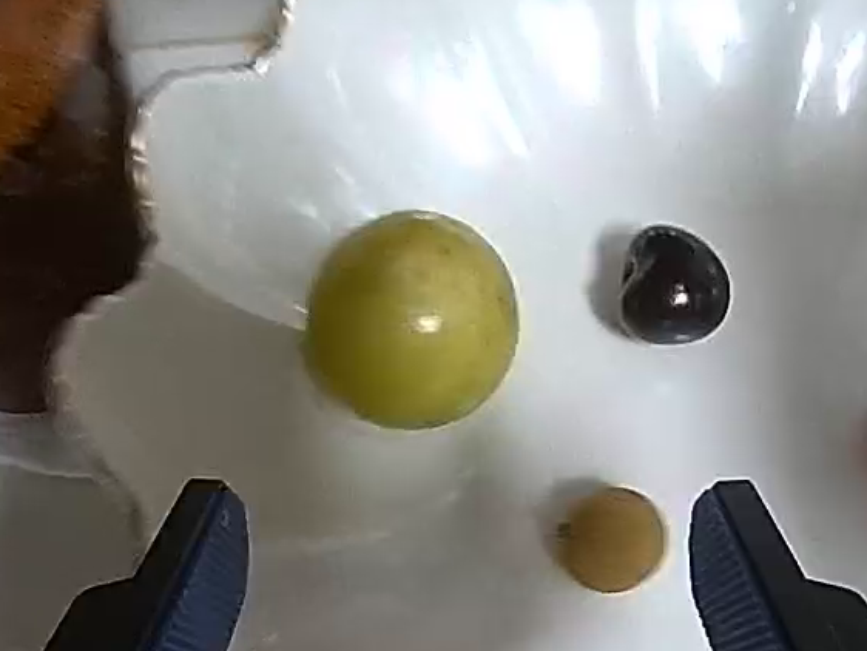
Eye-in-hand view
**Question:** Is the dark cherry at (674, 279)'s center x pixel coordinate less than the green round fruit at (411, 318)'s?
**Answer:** no

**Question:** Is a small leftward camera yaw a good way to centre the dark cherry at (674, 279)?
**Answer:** no

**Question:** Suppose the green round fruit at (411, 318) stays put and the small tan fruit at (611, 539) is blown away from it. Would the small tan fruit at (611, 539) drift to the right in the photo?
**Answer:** yes

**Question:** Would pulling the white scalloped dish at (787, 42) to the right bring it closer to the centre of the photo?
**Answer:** no

